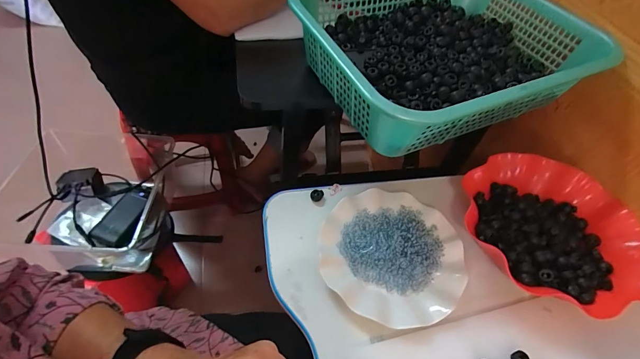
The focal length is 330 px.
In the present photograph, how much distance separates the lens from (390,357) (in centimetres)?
36.0

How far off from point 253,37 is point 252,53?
0.125ft

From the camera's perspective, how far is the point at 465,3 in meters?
0.596

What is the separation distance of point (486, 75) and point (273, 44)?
0.343 m

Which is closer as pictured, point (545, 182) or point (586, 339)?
point (586, 339)

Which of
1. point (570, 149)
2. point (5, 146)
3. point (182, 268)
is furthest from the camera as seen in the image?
point (5, 146)

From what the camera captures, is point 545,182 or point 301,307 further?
point 545,182

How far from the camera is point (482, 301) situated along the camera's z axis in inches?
16.34

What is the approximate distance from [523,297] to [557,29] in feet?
1.291

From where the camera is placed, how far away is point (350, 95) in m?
0.404

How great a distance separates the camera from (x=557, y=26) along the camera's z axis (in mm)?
501

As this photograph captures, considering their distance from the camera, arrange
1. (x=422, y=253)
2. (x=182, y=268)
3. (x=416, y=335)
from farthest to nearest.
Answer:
1. (x=182, y=268)
2. (x=422, y=253)
3. (x=416, y=335)

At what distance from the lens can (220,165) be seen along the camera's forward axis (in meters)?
1.011

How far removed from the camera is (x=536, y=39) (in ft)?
1.733

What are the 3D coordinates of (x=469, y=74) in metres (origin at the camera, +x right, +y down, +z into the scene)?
(0.189, -0.133, 0.425)

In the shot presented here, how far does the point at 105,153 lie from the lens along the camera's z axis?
829 millimetres

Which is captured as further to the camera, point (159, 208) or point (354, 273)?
point (159, 208)

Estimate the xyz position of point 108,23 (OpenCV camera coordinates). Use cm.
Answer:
(-42.7, -31.5, 65.1)

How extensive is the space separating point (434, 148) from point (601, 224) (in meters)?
0.289

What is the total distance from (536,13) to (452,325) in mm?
484

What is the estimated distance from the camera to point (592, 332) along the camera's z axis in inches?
15.44

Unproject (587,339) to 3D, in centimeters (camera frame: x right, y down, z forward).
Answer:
(30.9, 18.6, 38.9)

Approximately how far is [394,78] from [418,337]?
1.024 ft
